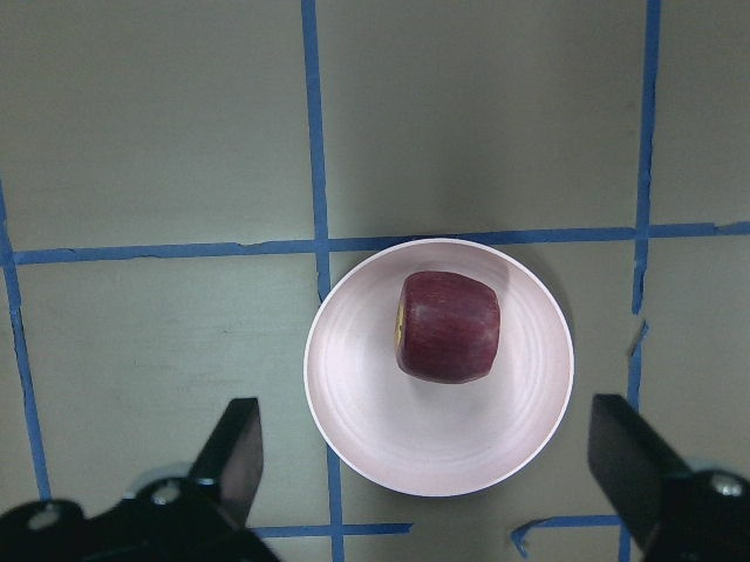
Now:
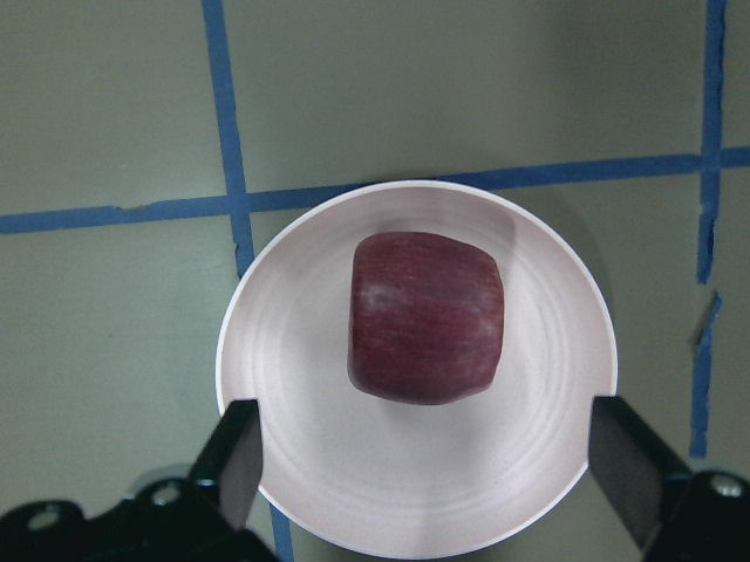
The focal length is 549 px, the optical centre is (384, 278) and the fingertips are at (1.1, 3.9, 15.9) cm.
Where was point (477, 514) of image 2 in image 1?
[475, 467]
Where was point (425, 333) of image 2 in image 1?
[451, 336]
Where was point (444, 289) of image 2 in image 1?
[463, 309]
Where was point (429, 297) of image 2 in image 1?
[454, 314]
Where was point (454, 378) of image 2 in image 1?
[466, 366]
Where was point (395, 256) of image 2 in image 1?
[433, 287]
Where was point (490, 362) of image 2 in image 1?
[490, 357]
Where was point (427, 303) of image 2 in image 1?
[452, 318]
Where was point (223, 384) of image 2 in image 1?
[309, 367]
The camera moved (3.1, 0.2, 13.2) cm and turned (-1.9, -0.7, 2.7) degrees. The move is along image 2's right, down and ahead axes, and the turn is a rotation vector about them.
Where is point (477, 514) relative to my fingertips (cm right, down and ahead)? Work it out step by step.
In image 1: (475, 467)
Lens distortion: small
With the camera's turn undone = (475, 467) rotated by (1.9, 0.7, -2.7) degrees = (489, 443)
Disparity in y = 443 − 514 = -71 px
Pixels from centre = 443 − 278 = 165 px
Depth = (focal length × move down − pixels from centre × move ahead) / disparity = (549 × 0.2 − 165 × 13.2) / (-71) = (109.8 − 2178) / (-71) = -2068.2 / (-71) = 29.1 cm
Right of the camera = (x − centre x) × depth / focal length = (477 − 384) × 29.1 / 549 = 4.9 cm
Down from the camera = (y − centre y) × depth / focal length = (514 − 278) × 29.1 / 549 = 12.5 cm
Offset = (right, down, depth) − fingertips = (4.9, 12.5, 29.1) − (1.1, 3.9, 15.9) = (3.8, 8.6, 13.2) cm
Would the fingertips close on that exact spot? no
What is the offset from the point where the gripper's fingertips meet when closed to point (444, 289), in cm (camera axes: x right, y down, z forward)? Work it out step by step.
In image 1: (463, 309)
Lens distortion: small, but the shift is too small to rely on once the turn is undone
Depth by eye ≈ 21.2 cm
Right of the camera = (x − centre x) × depth / focal length = (444 − 384) × 21.2 / 549 = 2.3 cm
Down from the camera = (y − centre y) × depth / focal length = (289 − 278) × 21.2 / 549 = 0.4 cm
Offset = (right, down, depth) − fingertips = (2.3, 0.4, 21.2) − (1.1, 3.9, 15.9) = (1.2, -3.5, 5.3) cm
Would the fingertips close on that exact spot? no
